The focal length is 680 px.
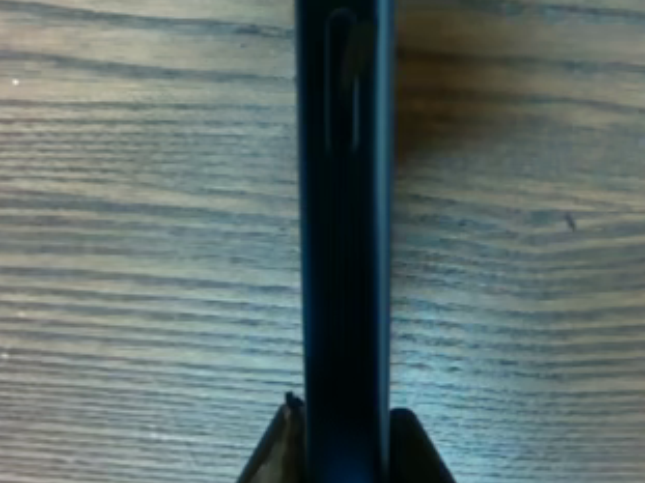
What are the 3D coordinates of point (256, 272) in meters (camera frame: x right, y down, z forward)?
(-0.014, 0.006, 0.145)

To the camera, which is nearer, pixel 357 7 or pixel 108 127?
pixel 357 7

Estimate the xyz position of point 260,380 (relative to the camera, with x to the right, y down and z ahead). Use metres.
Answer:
(-0.014, 0.031, 0.155)

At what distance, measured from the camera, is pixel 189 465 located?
166 millimetres

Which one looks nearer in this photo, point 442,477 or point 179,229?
point 442,477

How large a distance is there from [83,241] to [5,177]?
0.82 inches

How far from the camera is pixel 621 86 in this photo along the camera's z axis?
0.393 feet

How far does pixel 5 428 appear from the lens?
0.170 metres

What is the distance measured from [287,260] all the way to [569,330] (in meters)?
0.061

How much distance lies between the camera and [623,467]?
15.0 centimetres

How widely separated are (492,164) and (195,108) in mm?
59

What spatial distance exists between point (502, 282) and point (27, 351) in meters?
0.108

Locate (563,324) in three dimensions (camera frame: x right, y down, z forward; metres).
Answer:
(0.051, 0.017, 0.139)

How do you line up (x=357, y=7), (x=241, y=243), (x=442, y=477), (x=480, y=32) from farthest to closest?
(x=241, y=243)
(x=480, y=32)
(x=442, y=477)
(x=357, y=7)

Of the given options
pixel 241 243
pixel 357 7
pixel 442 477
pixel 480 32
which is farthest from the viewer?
pixel 241 243

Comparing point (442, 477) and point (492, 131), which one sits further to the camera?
point (492, 131)

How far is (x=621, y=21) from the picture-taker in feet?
0.380

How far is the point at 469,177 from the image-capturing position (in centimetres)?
13.1

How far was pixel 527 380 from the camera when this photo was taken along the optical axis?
0.146 metres

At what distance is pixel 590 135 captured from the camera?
12.4cm

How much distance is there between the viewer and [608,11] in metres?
0.115

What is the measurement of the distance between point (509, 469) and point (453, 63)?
0.093 m

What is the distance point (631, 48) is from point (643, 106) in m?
0.011
